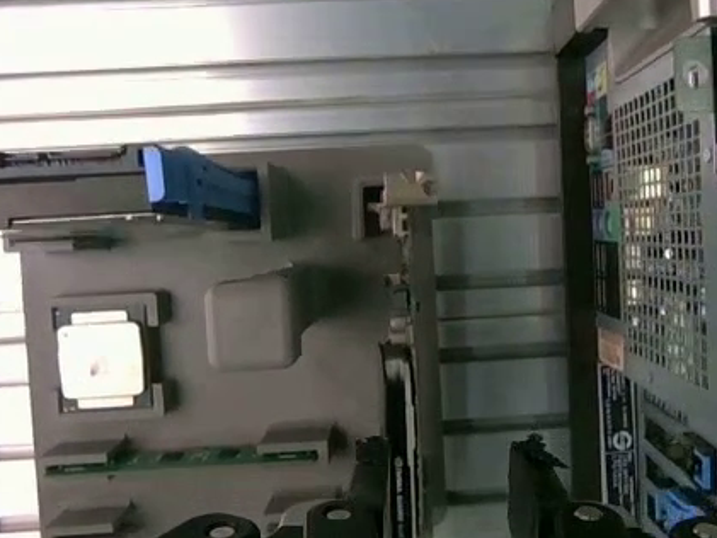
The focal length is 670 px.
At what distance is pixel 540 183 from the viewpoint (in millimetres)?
357

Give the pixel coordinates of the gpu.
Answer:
(402, 438)

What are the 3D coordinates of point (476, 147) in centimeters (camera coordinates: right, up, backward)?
(6.4, 6.6, -35.9)

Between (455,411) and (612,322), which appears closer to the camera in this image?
(612,322)

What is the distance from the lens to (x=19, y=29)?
37.4 cm

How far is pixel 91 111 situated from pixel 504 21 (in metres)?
0.228

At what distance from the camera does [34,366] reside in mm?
370

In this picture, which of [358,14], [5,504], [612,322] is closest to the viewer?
[612,322]

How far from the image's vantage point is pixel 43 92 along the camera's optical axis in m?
0.374

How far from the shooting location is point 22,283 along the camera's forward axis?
0.369 m

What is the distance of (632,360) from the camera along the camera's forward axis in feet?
0.955

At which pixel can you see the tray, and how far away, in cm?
(304, 382), 36.5 cm

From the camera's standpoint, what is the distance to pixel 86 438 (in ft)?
1.209

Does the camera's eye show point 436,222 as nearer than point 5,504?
Yes

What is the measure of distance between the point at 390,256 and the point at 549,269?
3.42 inches

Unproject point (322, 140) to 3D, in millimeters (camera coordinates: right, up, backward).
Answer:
(-19, 70, -366)

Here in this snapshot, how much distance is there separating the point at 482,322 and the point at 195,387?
158 mm

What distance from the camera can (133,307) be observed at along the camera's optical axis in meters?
0.353

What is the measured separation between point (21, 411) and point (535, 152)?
0.313m
